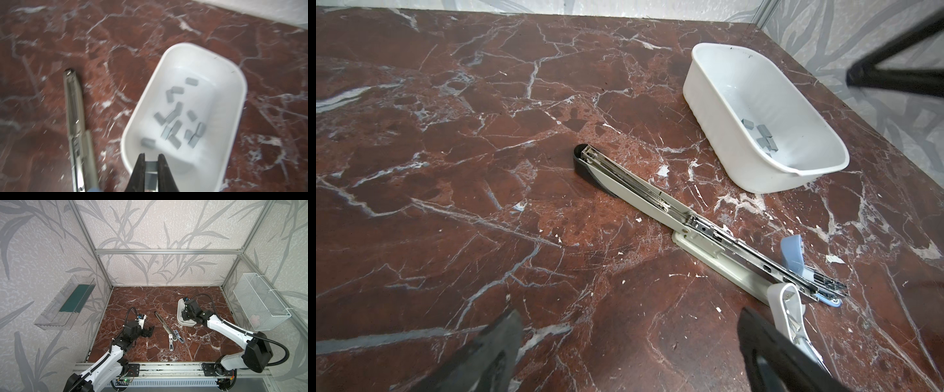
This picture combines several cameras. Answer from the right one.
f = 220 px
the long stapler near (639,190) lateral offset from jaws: right: 1.4 centimetres
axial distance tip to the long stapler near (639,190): 15.2 centimetres
